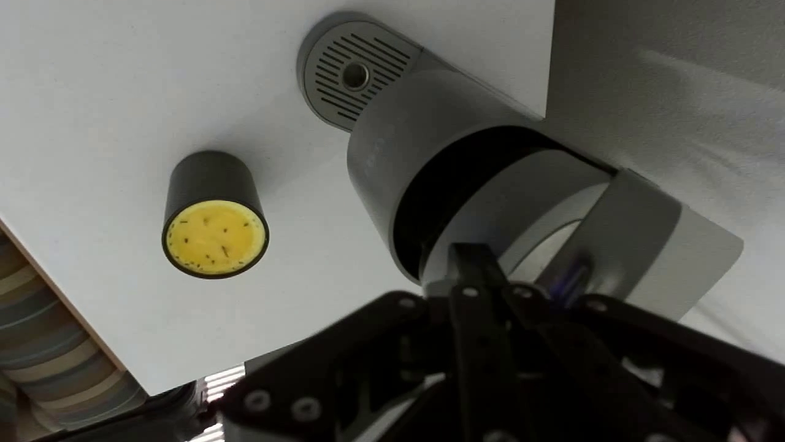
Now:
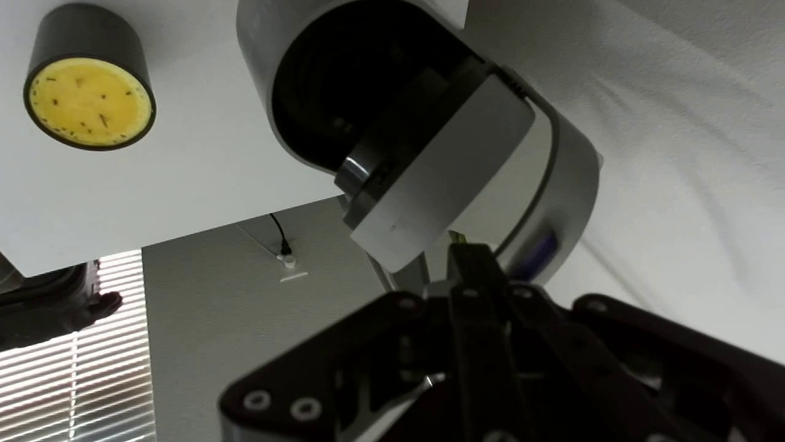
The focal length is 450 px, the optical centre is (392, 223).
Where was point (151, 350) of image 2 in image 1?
out of view
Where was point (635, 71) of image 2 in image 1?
[743, 133]
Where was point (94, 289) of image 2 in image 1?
[203, 396]
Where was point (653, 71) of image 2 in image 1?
[765, 131]
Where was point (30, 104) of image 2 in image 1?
[166, 245]
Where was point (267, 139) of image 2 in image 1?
[363, 244]
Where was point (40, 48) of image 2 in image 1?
[174, 196]
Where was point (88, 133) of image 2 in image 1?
[212, 264]
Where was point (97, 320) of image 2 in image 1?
[205, 429]
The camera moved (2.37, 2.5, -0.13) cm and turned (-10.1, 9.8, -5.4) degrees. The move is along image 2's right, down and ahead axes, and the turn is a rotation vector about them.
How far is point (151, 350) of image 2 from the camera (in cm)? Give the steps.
In image 1: out of view, so can't triangulate
Depth by eye ≈ 99.3 cm
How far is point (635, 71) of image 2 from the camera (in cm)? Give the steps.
In image 1: (743, 133)
Lens distortion: small
With the camera's turn undone = (743, 133) rotated by (10.1, -9.8, 5.4) degrees = (654, 90)
Parallax in x = 654 − 635 = 19 px
Pixels from centre = 654 − 392 = 262 px
Depth = (focal length × move right − pixels from centre × move ahead) / parallax = (450 × 2.37 − 262 × (-0.13)) / 19 = (1066.5 − (-34.06)) / 19 = 1100.56 / 19 = 57.9 cm
